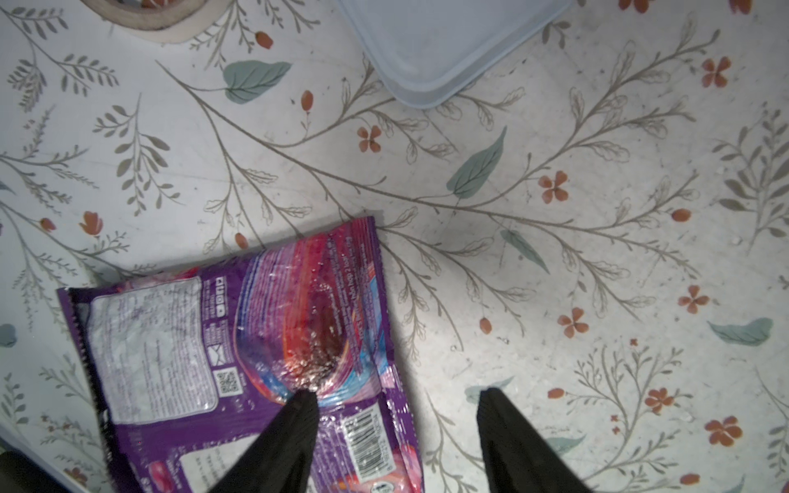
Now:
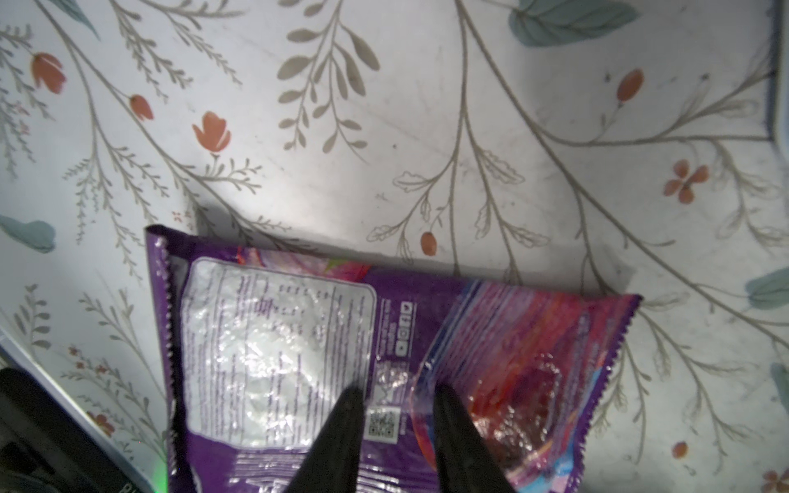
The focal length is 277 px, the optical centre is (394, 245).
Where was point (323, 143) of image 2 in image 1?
[155, 203]
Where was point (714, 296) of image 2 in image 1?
[432, 201]
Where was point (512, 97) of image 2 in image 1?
[247, 133]
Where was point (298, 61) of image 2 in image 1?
[125, 162]
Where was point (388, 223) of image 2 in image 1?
[211, 237]
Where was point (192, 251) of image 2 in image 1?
[90, 296]
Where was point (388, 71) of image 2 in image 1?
[174, 147]
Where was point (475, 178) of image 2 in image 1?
[249, 188]
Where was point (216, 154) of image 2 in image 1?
[97, 235]
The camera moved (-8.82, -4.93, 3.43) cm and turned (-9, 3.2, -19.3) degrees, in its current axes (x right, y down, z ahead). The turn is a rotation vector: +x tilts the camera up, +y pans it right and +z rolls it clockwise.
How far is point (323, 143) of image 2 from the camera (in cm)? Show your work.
In image 1: (155, 203)
Lens distortion: small
Without the rotation = (155, 203) rotated by (9, -3.2, 19.3) degrees = (149, 64)
Parallax in x = 149 - 323 = -174 px
Pixels from centre = 149 - 394 = -245 px
Depth = (focal length * move right - pixels from centre * move ahead) / parallax = (277 * (-8.82) - (-245) * 3.43) / (-174) = (-2443.14 - (-840.35)) / (-174) = -1602.79 / (-174) = 9.2 cm
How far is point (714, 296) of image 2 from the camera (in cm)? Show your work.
In image 1: (432, 201)
Lens distortion: small
Without the rotation = (432, 201) rotated by (9, -3.2, 19.3) degrees = (438, 169)
Parallax in x = 438 - 714 = -276 px
Pixels from centre = 438 - 394 = 44 px
Depth = (focal length * move right - pixels from centre * move ahead) / parallax = (277 * (-8.82) - 44 * 3.43) / (-276) = (-2443.14 - 150.92) / (-276) = -2594.06 / (-276) = 9.4 cm
